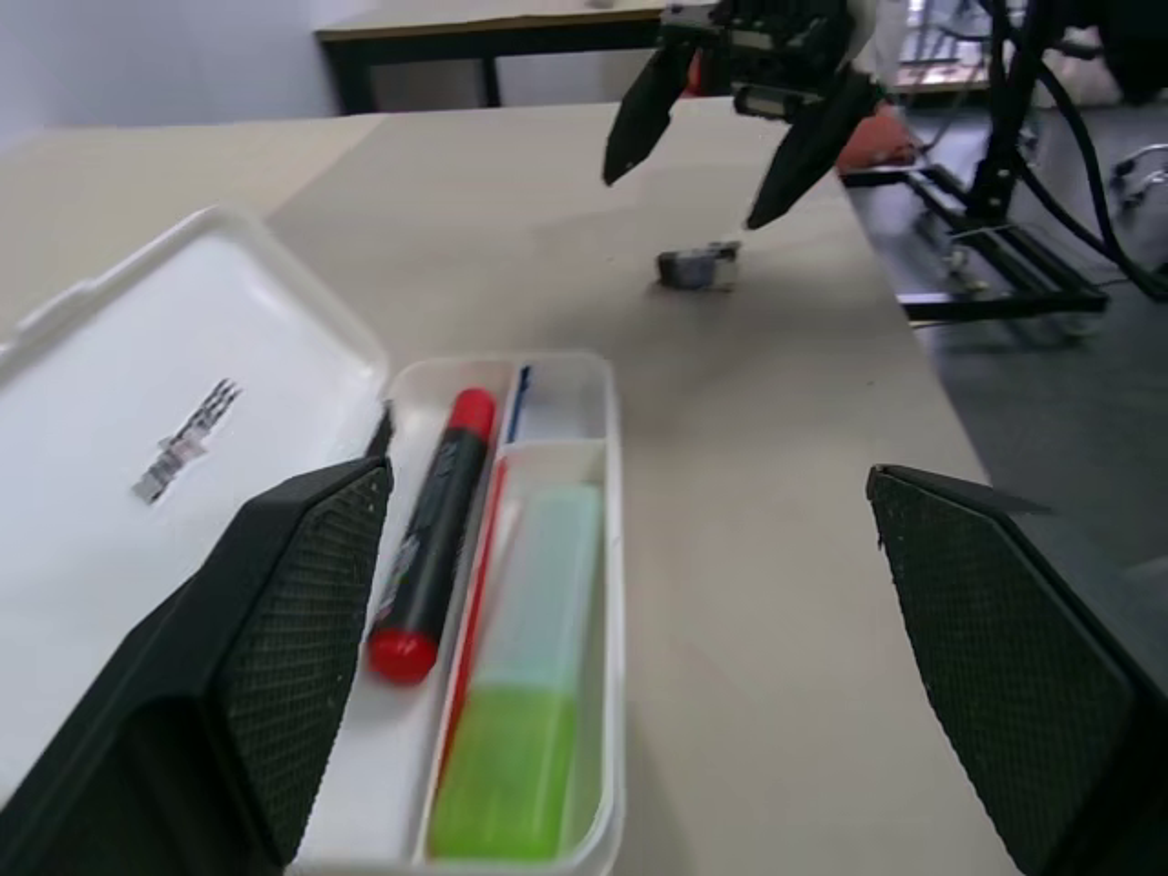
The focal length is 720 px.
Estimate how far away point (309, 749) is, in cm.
7.3
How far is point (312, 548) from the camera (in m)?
0.075
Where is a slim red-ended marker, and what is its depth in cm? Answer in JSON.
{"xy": [411, 612], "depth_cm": 17.5}
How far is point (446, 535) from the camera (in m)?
0.201
